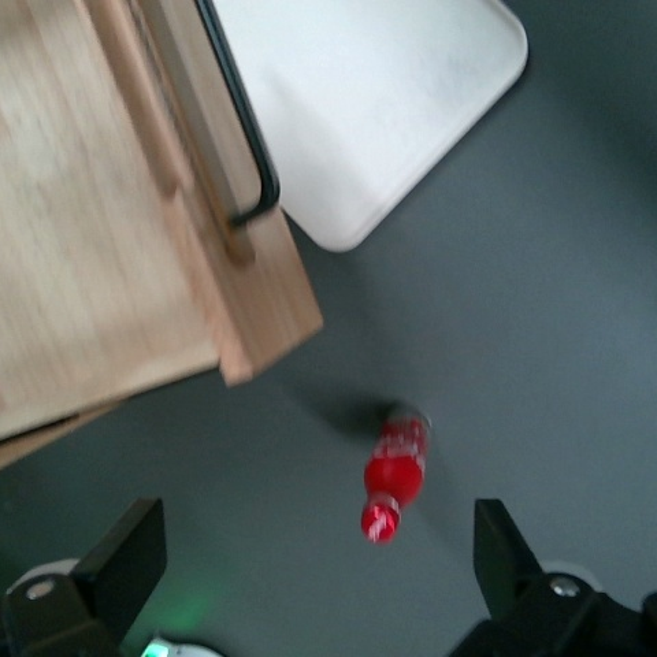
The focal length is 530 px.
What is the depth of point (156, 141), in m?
0.22
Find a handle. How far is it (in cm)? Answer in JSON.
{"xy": [267, 177], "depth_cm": 25.1}
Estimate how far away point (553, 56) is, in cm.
46.2
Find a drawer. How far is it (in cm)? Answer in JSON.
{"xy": [85, 270], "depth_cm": 35.6}
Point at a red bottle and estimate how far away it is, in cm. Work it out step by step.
Position in the image: (396, 468)
Endpoints: (368, 466), (421, 487)
Apparent span = √((421 - 368)² + (487 - 466)²) = 57 px
Physical span ≈ 4.9 cm
Depth = focal length · physical span / apparent span = 530 · 4.9 / 57 = 45.6 cm
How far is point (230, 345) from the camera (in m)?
0.23
